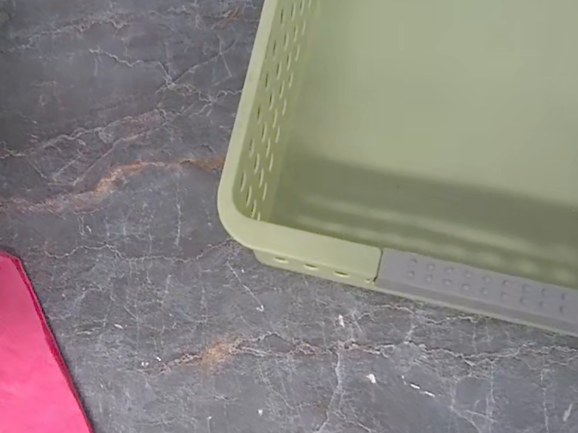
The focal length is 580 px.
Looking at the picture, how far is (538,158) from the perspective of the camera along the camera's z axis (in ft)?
1.045

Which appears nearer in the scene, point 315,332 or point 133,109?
point 315,332

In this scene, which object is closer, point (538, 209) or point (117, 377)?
point (117, 377)

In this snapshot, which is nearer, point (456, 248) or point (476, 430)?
point (476, 430)

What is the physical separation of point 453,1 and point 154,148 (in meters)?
0.182

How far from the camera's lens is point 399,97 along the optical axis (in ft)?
1.088

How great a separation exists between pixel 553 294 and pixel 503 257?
90mm

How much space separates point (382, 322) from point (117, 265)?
0.143m

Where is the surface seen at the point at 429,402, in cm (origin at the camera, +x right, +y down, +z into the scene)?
(6.5, 8.4, 28.3)

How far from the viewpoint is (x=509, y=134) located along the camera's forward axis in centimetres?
32.3

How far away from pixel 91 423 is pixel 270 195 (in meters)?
0.146

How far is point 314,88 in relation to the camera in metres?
0.336

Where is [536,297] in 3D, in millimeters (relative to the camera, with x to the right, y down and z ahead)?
(83, 27, 214)

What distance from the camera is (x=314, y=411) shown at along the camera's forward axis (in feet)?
0.926

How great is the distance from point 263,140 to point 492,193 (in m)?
0.122

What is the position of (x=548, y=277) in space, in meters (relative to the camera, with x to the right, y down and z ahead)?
(0.121, 0.029, 0.300)

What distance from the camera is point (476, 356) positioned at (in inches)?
11.40

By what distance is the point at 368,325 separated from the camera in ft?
0.969

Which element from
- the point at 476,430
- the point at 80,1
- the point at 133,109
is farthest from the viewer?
the point at 80,1

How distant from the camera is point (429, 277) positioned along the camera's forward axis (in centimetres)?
21.7

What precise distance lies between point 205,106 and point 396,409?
18.4 cm

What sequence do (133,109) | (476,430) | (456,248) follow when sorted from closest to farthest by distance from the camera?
(476,430) < (456,248) < (133,109)

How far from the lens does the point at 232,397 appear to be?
285 millimetres
